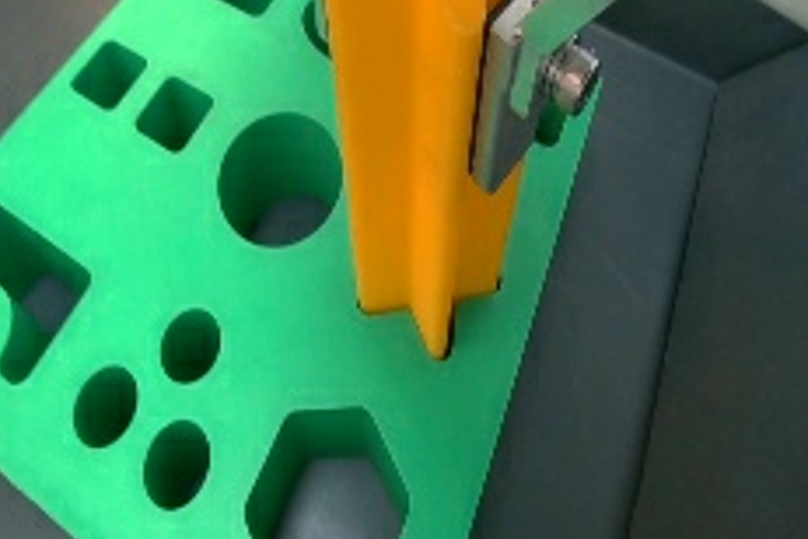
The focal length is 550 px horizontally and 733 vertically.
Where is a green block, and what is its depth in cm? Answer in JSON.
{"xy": [134, 348], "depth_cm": 20.2}
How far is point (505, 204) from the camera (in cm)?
17.2
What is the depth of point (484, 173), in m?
0.136
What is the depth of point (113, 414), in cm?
21.3
